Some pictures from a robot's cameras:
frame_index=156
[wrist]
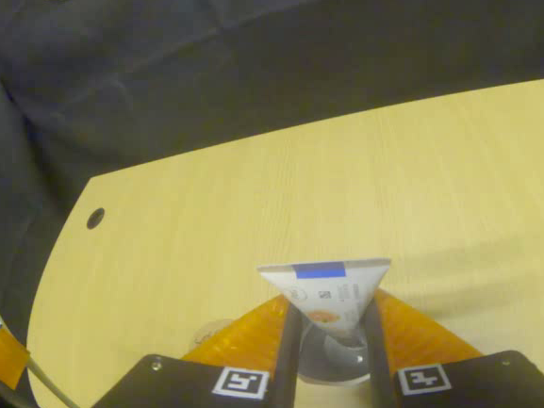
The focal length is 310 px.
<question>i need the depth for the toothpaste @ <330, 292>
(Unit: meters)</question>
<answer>0.121 meters</answer>
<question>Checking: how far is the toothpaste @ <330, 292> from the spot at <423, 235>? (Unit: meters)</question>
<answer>0.192 meters</answer>
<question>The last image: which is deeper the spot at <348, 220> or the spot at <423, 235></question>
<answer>the spot at <348, 220></answer>
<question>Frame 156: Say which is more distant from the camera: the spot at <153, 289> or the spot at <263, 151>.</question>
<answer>the spot at <263, 151></answer>
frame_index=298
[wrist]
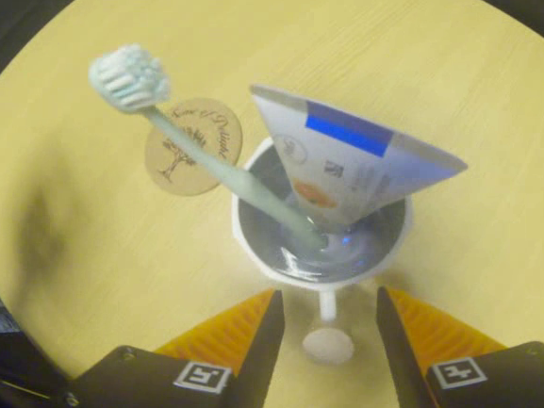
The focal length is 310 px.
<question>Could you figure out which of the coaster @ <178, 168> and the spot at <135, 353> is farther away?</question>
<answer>the coaster @ <178, 168></answer>
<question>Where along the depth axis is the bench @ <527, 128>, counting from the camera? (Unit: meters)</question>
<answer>0.202 meters</answer>
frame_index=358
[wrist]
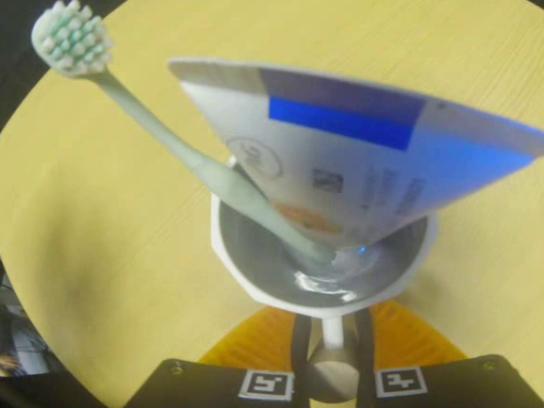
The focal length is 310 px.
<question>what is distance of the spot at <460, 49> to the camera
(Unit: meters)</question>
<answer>0.222 meters</answer>
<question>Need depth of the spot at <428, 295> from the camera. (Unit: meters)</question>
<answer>0.199 meters</answer>
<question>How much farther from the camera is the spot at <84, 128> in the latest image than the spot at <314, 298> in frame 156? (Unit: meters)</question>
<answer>0.233 meters</answer>
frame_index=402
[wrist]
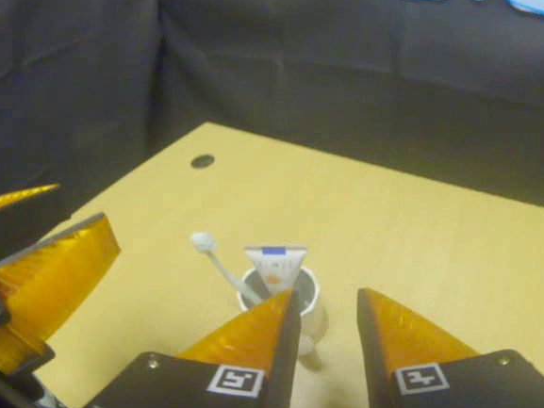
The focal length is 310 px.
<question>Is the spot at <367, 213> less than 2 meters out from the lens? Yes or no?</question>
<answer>yes</answer>
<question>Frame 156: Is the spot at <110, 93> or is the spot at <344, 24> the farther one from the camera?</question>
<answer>the spot at <110, 93></answer>
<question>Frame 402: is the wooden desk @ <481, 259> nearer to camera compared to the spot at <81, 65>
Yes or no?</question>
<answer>yes</answer>
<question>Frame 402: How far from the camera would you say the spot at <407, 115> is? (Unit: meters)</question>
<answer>0.576 meters</answer>
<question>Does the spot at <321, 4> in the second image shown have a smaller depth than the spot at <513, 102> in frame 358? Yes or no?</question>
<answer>no</answer>
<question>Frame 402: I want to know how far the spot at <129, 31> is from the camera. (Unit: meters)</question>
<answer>0.830 meters</answer>
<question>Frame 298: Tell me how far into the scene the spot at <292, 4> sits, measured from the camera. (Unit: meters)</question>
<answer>0.271 meters</answer>
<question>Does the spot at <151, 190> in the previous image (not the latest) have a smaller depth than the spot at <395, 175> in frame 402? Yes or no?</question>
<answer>yes</answer>
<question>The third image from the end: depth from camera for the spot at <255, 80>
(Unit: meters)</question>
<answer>0.260 meters</answer>
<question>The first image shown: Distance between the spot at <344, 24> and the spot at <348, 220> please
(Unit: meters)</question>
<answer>0.319 meters</answer>
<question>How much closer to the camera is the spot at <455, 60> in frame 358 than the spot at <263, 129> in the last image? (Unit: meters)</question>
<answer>0.661 meters</answer>
